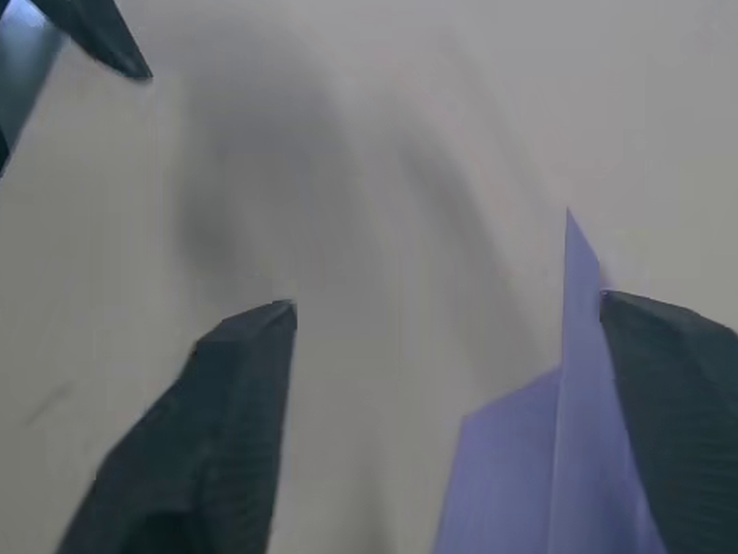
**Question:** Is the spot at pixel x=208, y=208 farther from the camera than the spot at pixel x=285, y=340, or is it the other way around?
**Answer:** The spot at pixel x=208, y=208.

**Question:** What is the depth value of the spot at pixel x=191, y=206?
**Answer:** 206 millimetres.

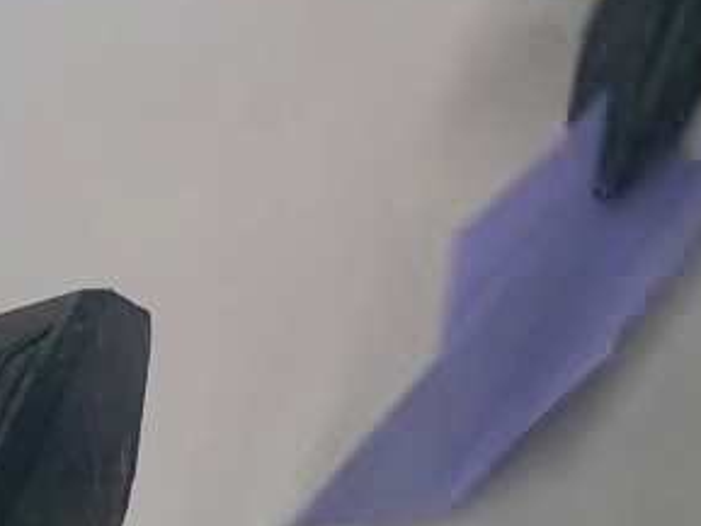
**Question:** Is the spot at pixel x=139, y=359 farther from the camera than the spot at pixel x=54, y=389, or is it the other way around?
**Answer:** The spot at pixel x=139, y=359.

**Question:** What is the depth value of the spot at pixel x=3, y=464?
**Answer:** 65 millimetres.

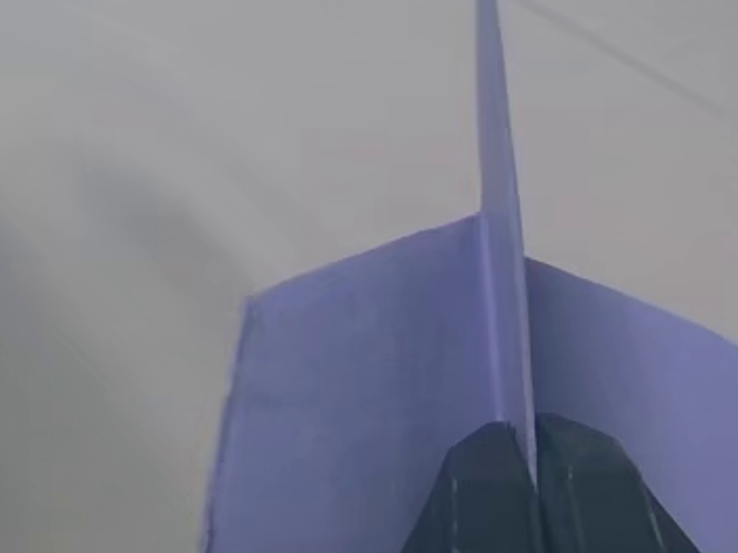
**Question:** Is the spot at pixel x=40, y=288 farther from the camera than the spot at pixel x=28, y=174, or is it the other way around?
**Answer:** The spot at pixel x=28, y=174.

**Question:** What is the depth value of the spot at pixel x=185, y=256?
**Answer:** 212 millimetres.

